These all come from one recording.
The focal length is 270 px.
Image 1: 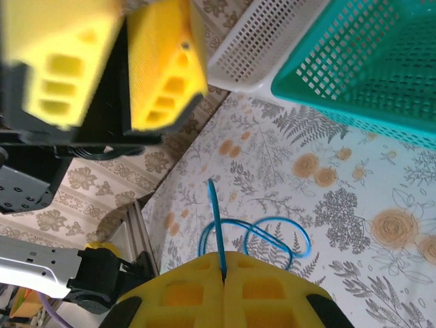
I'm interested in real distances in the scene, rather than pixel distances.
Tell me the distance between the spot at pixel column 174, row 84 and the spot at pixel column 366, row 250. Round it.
Roughly 0.27 m.
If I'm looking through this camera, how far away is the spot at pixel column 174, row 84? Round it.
Roughly 0.11 m.
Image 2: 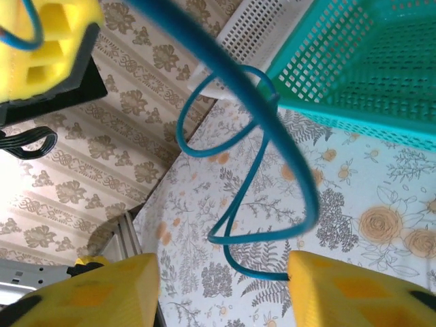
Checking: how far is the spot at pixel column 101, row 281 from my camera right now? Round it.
Roughly 0.07 m.
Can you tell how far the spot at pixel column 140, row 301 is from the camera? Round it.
Roughly 0.07 m.
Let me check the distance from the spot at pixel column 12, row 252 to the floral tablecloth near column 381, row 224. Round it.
Roughly 0.80 m.
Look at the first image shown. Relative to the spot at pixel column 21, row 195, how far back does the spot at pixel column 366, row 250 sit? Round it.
Roughly 0.06 m.
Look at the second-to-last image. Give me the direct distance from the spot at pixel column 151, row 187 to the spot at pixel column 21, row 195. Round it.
Roughly 0.56 m.
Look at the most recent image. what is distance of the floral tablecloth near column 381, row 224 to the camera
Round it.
Roughly 0.27 m.
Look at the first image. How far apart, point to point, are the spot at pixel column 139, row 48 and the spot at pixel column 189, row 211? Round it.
Roughly 0.45 m.
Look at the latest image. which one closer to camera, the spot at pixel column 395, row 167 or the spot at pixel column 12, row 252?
The spot at pixel column 395, row 167.
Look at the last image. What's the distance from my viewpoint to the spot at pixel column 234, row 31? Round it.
Roughly 0.61 m.
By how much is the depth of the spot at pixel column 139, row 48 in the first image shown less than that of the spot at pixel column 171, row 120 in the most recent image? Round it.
0.62 m.
